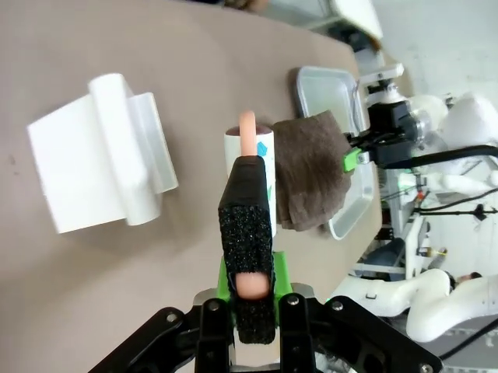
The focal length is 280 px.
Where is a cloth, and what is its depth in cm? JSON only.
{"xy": [312, 145], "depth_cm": 33.7}
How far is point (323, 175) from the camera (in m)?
0.35
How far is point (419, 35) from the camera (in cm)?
249.5
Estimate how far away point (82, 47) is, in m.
0.22
